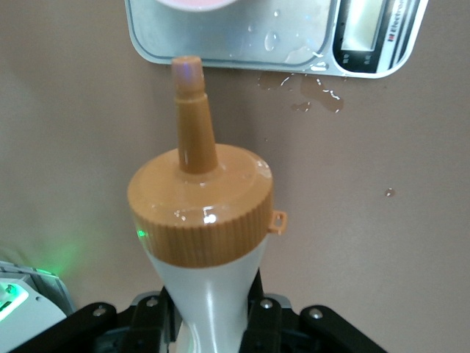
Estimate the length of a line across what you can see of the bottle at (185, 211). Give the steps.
True size ≈ 4.8 cm
Edge pixels: (136, 228), (271, 183)
Size in the image = sqrt((271 - 136)^2 + (228 - 183)^2) = 142 px
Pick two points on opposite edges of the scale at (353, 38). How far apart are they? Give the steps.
True size ≈ 20.0 cm
Edge pixels: (131, 38), (416, 38)
Size in the image = 416 - 131 = 285 px
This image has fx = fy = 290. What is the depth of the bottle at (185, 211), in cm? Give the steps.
Depth = focal length * true size / size in the image = 290 * 4.8 / 142 = 9.8 cm
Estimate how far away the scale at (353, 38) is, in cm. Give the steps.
Depth = focal length * true size / size in the image = 290 * 20.0 / 285 = 20.4 cm
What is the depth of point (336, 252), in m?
0.31
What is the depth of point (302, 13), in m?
0.18
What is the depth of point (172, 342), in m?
0.12
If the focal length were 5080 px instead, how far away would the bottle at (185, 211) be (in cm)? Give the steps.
Depth = focal length * true size / size in the image = 5080 * 4.8 / 142 = 171.7 cm
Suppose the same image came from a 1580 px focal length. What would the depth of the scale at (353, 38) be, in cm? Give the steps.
Depth = focal length * true size / size in the image = 1580 * 20.0 / 285 = 110.9 cm
